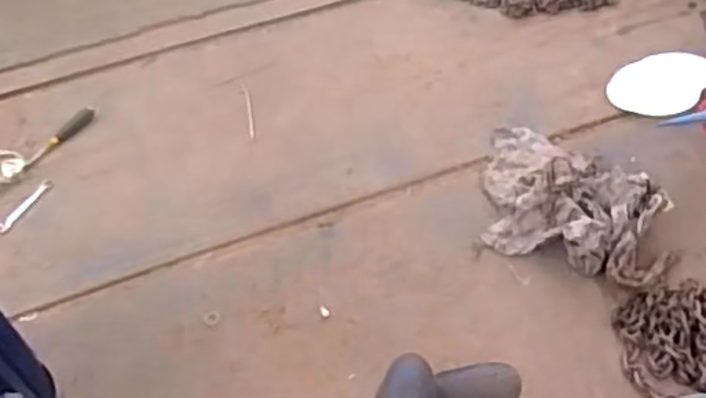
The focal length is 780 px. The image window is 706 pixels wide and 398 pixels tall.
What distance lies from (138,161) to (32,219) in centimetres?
19.7

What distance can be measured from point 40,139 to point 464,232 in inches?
31.15

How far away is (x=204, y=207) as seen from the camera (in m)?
1.310

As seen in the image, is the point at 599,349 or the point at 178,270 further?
the point at 178,270

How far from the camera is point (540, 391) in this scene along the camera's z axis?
1038mm

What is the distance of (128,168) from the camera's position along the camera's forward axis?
1381 millimetres

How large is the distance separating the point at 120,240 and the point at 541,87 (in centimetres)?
79.9

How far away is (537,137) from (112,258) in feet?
2.433

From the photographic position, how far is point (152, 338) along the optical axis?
1.153 m

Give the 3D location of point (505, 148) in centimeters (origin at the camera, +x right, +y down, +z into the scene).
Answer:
(26.3, -8.8, 133.1)

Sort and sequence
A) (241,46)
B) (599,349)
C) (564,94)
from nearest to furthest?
(599,349)
(564,94)
(241,46)

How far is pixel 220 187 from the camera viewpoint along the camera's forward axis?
133.0 centimetres

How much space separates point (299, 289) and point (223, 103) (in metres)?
0.453

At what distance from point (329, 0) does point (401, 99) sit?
1.192 feet

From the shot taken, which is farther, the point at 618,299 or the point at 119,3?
the point at 119,3

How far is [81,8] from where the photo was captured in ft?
5.609

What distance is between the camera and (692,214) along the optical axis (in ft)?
4.040

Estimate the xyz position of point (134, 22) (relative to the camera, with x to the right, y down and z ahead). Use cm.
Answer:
(-46.5, -37.5, 167.5)

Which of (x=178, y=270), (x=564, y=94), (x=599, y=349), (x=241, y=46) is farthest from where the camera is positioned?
(x=241, y=46)

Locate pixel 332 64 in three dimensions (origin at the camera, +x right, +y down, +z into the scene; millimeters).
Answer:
(-39, -260, 1501)

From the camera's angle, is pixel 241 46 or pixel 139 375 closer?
pixel 139 375

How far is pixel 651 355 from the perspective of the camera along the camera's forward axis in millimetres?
1052

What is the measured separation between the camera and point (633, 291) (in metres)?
1.119
